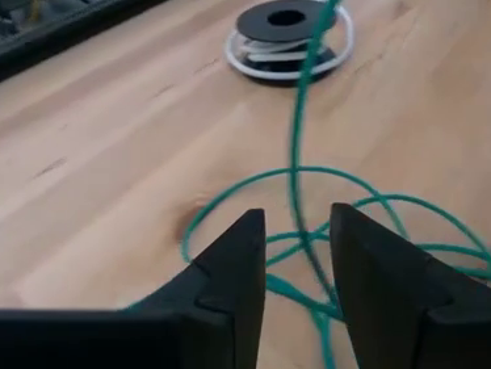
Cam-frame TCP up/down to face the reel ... up
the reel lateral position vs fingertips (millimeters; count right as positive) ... -4
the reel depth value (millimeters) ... 263
